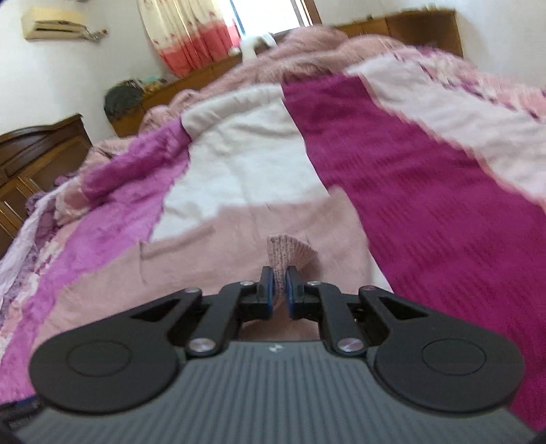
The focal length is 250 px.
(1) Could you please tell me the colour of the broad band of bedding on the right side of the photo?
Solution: The broad band on the right is magenta-purple.
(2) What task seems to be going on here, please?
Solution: The gripper seems to be pinching a piece of clothing laid on a bed, perhaps to fold or move it.
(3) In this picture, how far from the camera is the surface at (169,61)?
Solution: 198.7 centimeters.
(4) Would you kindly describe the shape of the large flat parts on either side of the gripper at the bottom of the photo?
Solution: They are rounded, with a circular outline.
